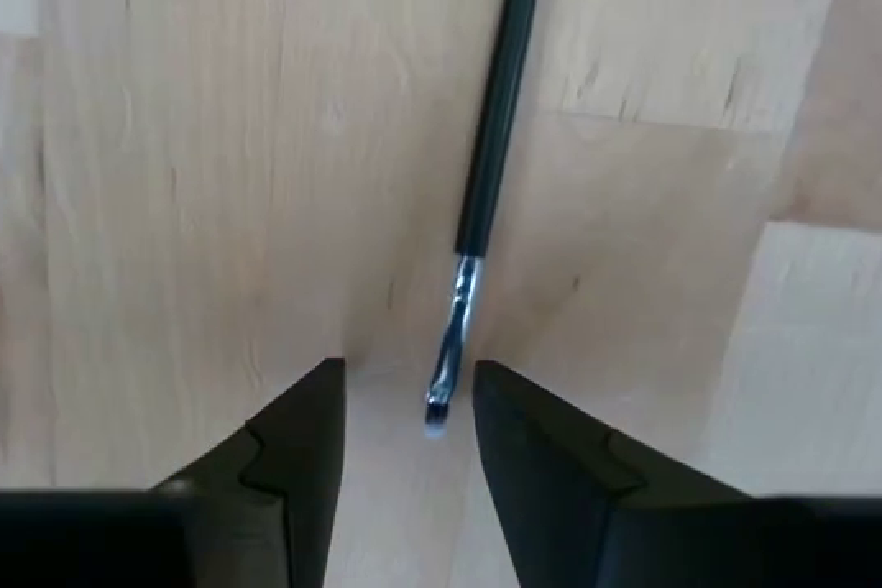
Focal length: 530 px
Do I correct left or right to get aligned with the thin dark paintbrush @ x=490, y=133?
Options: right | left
right
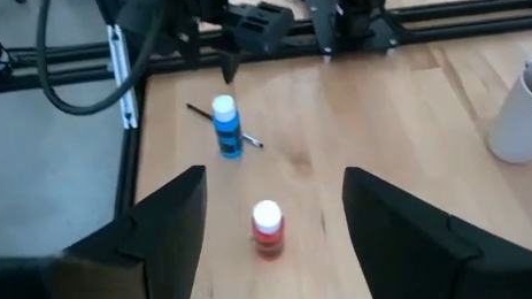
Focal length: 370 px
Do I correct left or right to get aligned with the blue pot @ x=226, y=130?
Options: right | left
left
